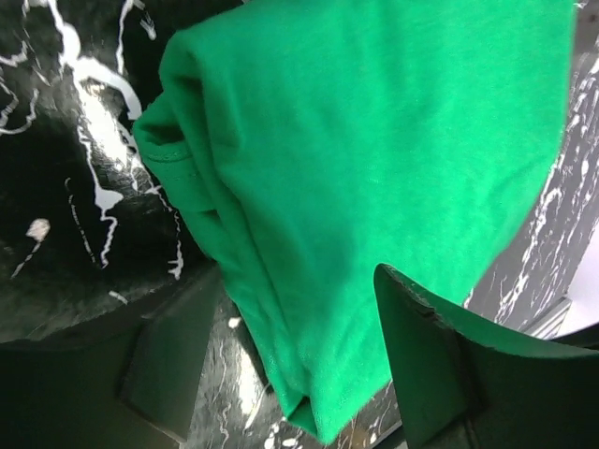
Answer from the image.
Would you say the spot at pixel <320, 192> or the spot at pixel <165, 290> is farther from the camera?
spot at pixel <320, 192>
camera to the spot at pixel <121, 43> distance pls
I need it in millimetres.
104
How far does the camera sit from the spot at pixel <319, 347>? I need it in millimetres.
147
